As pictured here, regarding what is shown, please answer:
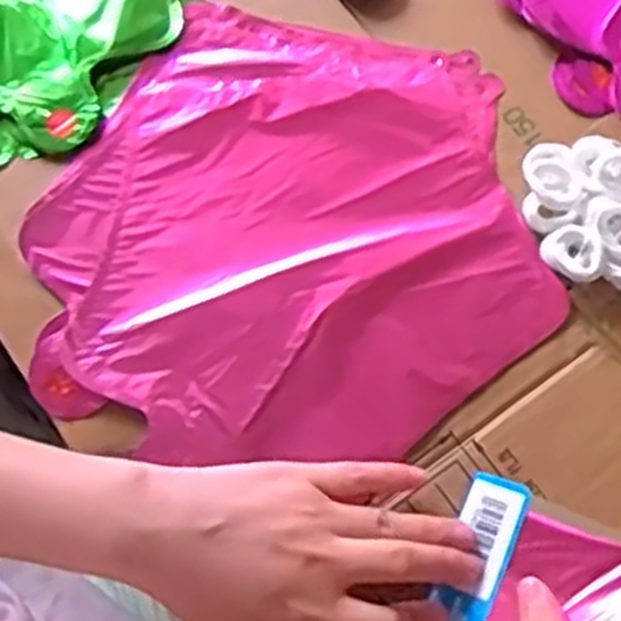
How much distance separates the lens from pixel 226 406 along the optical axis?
46.8 cm

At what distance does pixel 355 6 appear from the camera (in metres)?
0.543

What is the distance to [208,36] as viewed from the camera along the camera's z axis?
538mm

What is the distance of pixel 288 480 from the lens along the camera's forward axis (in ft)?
1.408

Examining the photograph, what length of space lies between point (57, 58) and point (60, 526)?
26.0cm

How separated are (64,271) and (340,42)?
7.66 inches

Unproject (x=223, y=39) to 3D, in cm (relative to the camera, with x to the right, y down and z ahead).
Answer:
(-4.8, -14.9, 53.7)

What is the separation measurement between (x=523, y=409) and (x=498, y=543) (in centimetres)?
6.8

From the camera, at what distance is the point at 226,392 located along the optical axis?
47.0 centimetres

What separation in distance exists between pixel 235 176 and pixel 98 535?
0.660 feet

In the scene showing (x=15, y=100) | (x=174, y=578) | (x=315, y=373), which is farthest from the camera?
(x=15, y=100)

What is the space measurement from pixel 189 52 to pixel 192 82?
0.062 ft

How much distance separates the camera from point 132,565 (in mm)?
403

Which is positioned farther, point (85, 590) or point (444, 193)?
point (85, 590)

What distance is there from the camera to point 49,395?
476 millimetres

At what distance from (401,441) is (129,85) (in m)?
0.241

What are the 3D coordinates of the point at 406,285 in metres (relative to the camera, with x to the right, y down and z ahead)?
(0.048, -0.012, 0.483)

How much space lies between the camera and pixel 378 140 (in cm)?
51.0

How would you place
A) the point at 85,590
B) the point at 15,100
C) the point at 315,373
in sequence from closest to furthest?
the point at 315,373 → the point at 15,100 → the point at 85,590

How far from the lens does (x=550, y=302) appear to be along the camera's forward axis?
47.9cm

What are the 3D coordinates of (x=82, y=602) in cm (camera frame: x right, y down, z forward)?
(-13.6, 17.4, 58.2)

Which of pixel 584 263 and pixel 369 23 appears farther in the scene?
pixel 369 23

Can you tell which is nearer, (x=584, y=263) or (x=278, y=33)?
(x=584, y=263)
